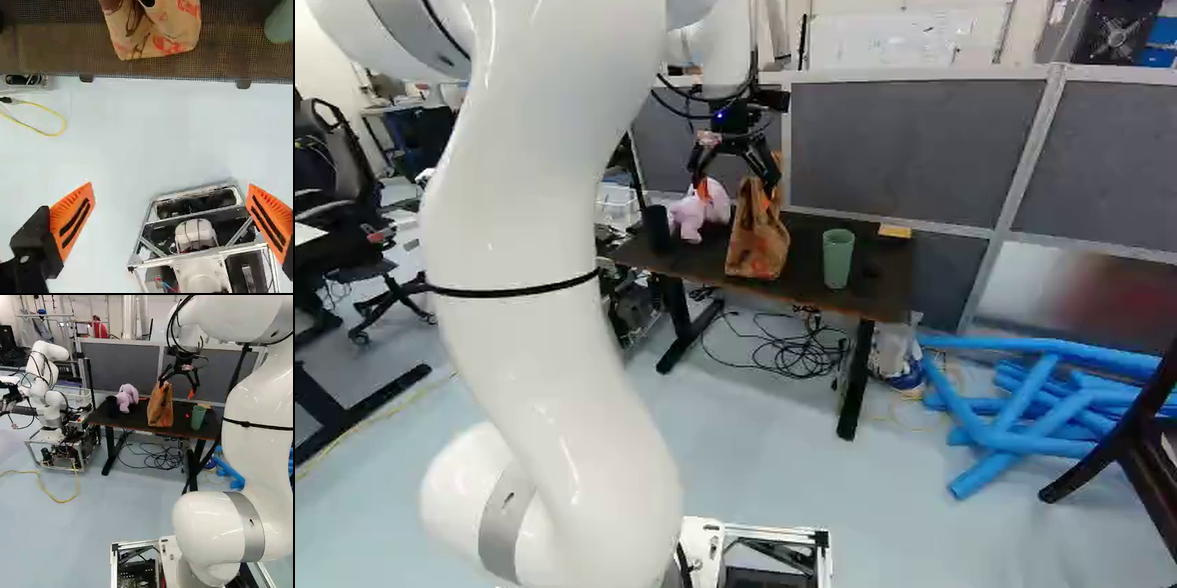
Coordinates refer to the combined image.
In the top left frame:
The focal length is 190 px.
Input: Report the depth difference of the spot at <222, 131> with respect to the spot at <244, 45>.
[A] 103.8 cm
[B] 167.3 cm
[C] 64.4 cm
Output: [C]
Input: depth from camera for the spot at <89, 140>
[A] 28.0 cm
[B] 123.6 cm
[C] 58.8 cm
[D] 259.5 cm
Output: [B]
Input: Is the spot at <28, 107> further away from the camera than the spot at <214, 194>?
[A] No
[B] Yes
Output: [B]
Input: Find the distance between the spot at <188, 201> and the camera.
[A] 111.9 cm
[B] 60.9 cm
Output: [A]
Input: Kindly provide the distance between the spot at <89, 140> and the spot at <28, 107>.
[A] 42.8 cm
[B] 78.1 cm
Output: [A]
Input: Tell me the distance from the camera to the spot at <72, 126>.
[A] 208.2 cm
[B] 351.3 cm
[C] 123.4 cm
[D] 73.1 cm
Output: [C]
